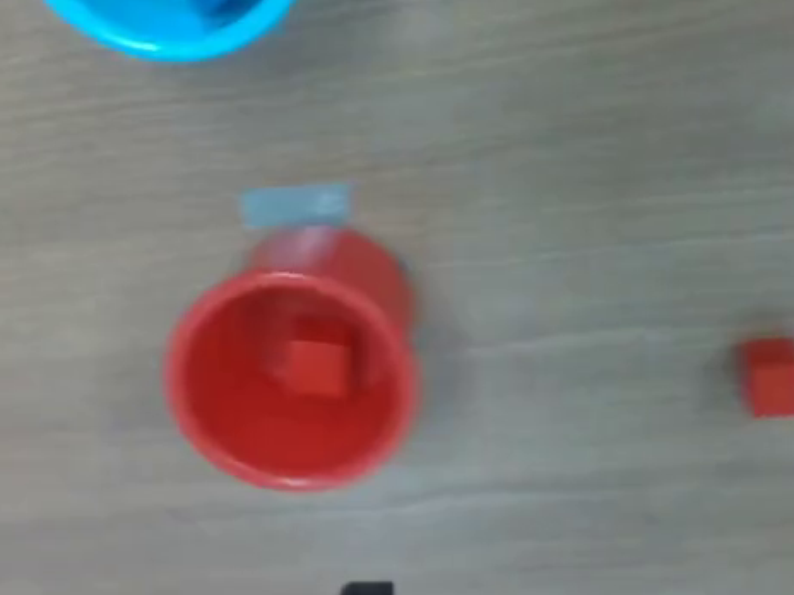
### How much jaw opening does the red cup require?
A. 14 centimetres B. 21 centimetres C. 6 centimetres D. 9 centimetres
D

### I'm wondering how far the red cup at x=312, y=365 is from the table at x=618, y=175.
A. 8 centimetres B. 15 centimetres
B

